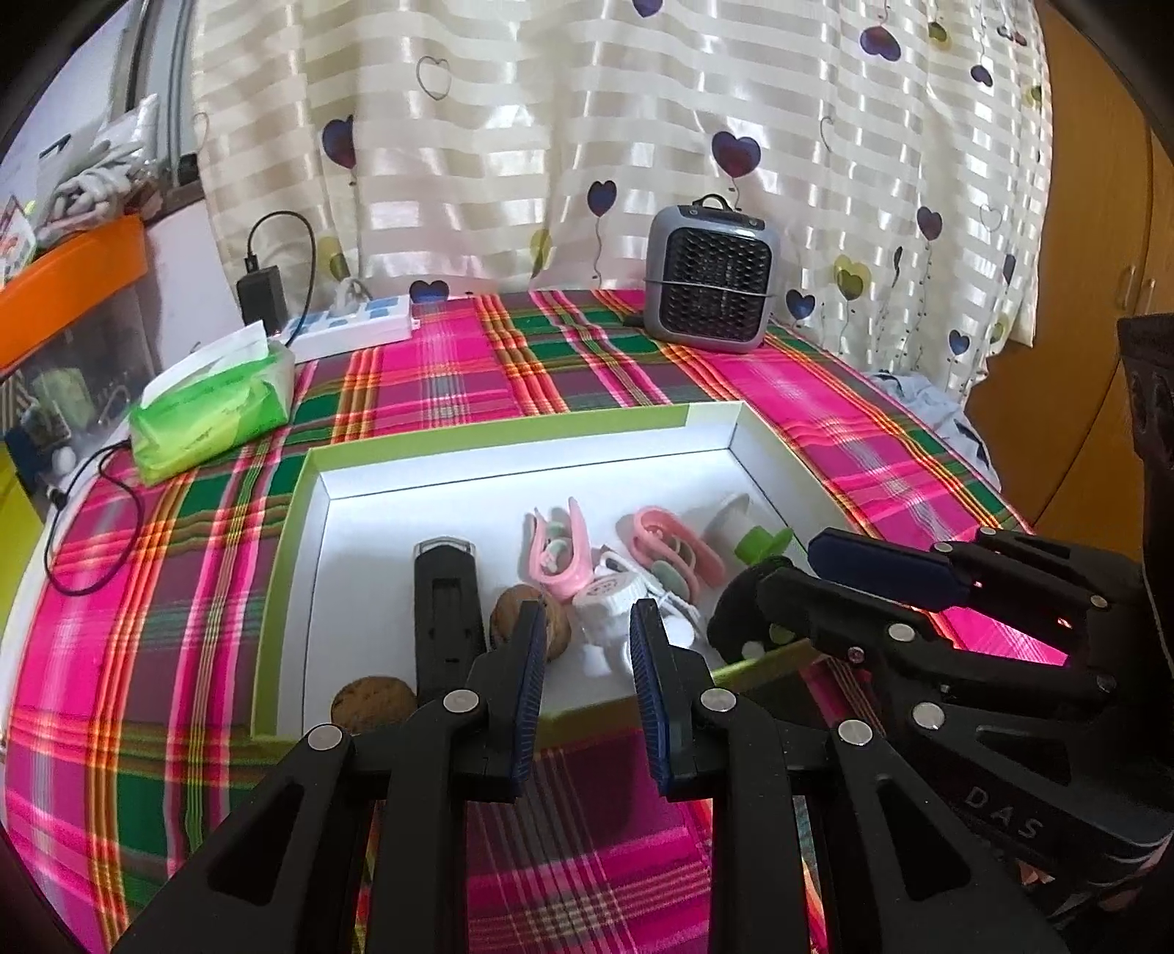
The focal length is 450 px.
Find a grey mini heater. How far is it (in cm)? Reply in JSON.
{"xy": [711, 273], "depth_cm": 34.6}
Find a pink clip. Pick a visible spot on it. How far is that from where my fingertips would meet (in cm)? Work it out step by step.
Where the fingertips would meet: pixel (586, 615), depth ~ 13.1 cm
Pink clip: pixel (564, 581), depth ~ 16.6 cm
Ahead = object depth - fingertip depth = 16.6 - 13.1 = 3.5 cm
Right of the fingertips ~ -0.8 cm
Down from the fingertips ~ -0.4 cm
Total distance = sqrt(ahead**2 + right**2 + down**2) = sqrt(3.5**2 + (-0.8)**2 + (-0.4)**2) = 3.6 cm
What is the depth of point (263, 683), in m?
0.109
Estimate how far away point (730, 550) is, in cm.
18.7
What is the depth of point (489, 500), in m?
0.224
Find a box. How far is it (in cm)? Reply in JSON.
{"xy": [336, 624], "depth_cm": 16.3}
